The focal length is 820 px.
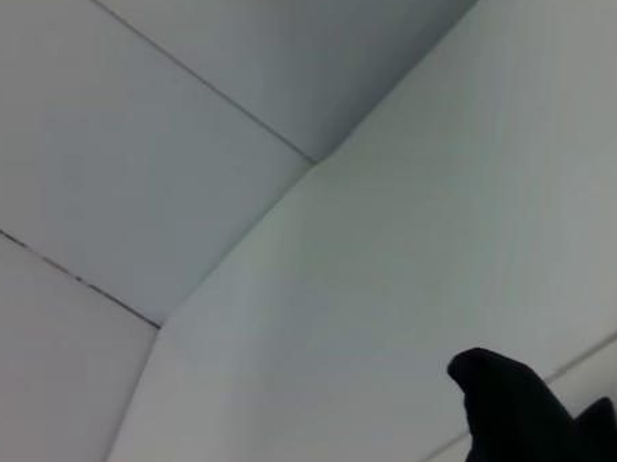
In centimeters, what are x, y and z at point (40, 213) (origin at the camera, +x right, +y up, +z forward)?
(-37.2, 2.5, 114.8)

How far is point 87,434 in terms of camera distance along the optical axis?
1.094 m

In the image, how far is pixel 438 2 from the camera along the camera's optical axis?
94.9 cm

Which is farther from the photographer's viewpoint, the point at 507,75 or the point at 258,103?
the point at 258,103

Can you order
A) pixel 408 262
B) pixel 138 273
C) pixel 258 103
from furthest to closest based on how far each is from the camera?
1. pixel 138 273
2. pixel 258 103
3. pixel 408 262

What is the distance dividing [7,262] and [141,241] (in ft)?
0.606

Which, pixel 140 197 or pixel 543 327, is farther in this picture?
pixel 140 197

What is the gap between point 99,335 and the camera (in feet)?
3.904

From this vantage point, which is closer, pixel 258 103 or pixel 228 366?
pixel 228 366

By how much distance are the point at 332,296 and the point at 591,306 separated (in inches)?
13.60

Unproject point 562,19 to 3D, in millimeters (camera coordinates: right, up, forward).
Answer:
(214, 179, 690)

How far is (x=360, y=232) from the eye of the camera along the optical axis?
0.795m

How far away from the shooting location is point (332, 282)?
780mm

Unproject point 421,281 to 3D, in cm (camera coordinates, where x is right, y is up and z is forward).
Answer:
(8.5, -3.8, 62.3)

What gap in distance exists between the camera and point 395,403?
55.1cm

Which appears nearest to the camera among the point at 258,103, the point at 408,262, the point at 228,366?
the point at 408,262

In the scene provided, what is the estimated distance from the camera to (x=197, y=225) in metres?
1.152

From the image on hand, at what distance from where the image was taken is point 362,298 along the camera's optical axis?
0.699m

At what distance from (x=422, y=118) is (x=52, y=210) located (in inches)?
22.38

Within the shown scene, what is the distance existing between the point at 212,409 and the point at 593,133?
496 mm

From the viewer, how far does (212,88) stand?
102.9 centimetres

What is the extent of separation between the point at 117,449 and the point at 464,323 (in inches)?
27.06

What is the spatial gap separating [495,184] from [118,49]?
1.864ft
